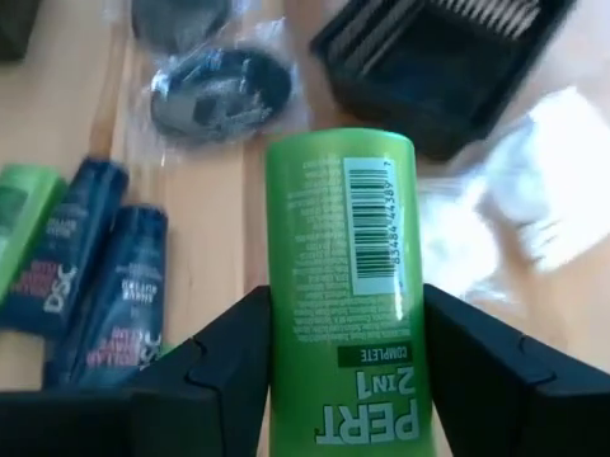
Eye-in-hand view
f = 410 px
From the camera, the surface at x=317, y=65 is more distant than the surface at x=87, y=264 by eight centimetres.
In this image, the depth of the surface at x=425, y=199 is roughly twenty-two centimetres.
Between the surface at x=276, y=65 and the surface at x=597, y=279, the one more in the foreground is the surface at x=597, y=279.
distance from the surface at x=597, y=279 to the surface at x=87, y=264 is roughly twenty-eight centimetres
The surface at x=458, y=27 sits thirty-one centimetres from the camera.
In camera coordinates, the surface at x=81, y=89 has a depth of twenty-nine centimetres.
